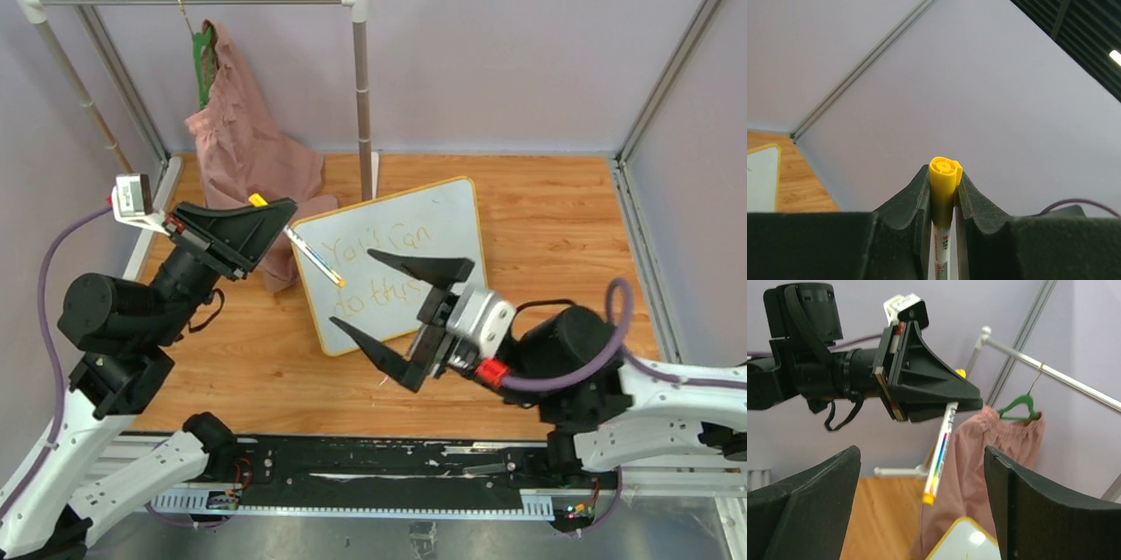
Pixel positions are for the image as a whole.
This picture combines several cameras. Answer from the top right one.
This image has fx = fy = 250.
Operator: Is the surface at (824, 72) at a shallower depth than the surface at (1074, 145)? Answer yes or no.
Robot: No.
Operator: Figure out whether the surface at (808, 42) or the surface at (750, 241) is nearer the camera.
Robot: The surface at (750, 241).
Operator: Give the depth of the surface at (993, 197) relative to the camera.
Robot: 81.6 cm.
